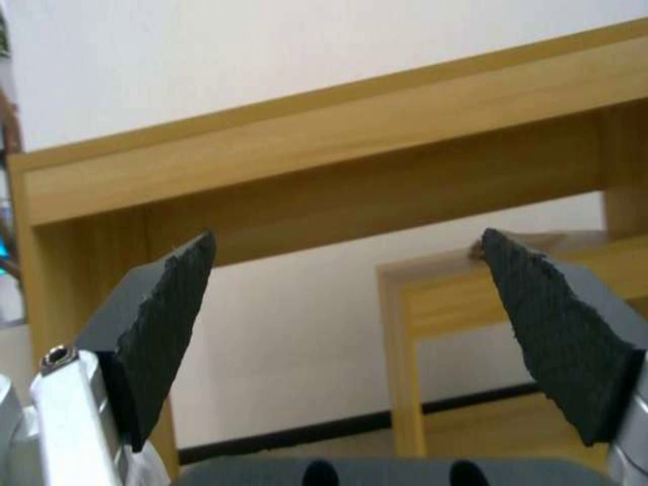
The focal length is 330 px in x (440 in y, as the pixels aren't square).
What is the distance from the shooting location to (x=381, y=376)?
1231 mm

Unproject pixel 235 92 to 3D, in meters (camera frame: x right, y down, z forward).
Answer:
(-0.331, -0.419, 1.217)

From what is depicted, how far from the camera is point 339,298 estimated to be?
4.025 ft

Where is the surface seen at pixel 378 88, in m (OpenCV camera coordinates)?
(0.093, -0.198, 0.560)

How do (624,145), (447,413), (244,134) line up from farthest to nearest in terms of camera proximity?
1. (447,413)
2. (624,145)
3. (244,134)

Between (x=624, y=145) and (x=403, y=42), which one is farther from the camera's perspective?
(x=403, y=42)

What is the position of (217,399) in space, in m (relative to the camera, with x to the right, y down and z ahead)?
(-0.406, 0.450, 1.243)

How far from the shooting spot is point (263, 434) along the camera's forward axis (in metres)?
1.251

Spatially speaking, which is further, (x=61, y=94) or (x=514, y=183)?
(x=61, y=94)

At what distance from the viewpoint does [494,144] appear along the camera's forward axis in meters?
0.902

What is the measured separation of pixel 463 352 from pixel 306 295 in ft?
2.010

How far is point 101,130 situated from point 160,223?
1.761ft

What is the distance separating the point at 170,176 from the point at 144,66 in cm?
85.8

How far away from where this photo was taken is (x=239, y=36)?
1205 millimetres

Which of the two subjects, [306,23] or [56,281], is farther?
[306,23]

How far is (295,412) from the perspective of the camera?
1247 millimetres

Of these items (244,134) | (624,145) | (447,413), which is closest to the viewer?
(244,134)

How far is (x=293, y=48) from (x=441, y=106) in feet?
2.648

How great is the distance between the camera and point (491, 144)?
901mm

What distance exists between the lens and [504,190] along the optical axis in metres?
0.910

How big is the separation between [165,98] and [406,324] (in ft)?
3.528

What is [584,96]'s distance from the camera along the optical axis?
0.553 meters

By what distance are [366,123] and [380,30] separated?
31.03 inches
